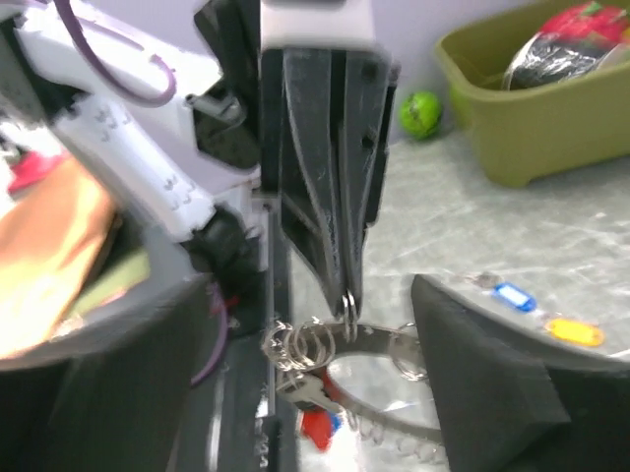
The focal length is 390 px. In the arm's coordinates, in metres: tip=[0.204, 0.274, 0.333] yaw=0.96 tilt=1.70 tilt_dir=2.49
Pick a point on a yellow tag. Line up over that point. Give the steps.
Yellow tag: pixel (581, 333)
Spot straight below the gripper: (336, 335)
Error right in the image ≈ 0.193 m
Error up in the image ≈ 0.134 m
Image right, in the arm's axes = (cos(yaw), sin(yaw)) = (cos(0.96), sin(0.96)) = (0.574, 0.819)
Image up, in the arm's axes = (-sin(yaw), cos(yaw)) = (-0.819, 0.574)
Move = error right × image right + error up × image up = 0.193 × (0.574, 0.819) + 0.134 × (-0.819, 0.574) = (0.001, 0.235) m
Goal = tip + move = (0.204, 0.274) + (0.001, 0.235) = (0.205, 0.509) m
Distance to move = √(0.001² + 0.235²) = 0.235 m
Lined up already (within 0.02 m)? 0.235 ≥ 0.02, so no
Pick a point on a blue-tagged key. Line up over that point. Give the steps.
Blue-tagged key: pixel (506, 292)
Spot straight below the gripper: (336, 335)
Error right in the image ≈ 0.139 m
Error up in the image ≈ 0.202 m
Image right, in the arm's axes = (cos(yaw), sin(yaw)) = (cos(0.96), sin(0.96)) = (0.574, 0.819)
Image up, in the arm's axes = (-sin(yaw), cos(yaw)) = (-0.819, 0.574)
Move = error right × image right + error up × image up = 0.139 × (0.574, 0.819) + 0.202 × (-0.819, 0.574) = (-0.086, 0.230) m
Goal = tip + move = (0.204, 0.274) + (-0.086, 0.230) = (0.118, 0.504) m
Distance to move = √((-0.086)² + 0.230²) = 0.246 m
Lined up already (within 0.02 m)? 0.246 ≥ 0.02, so no
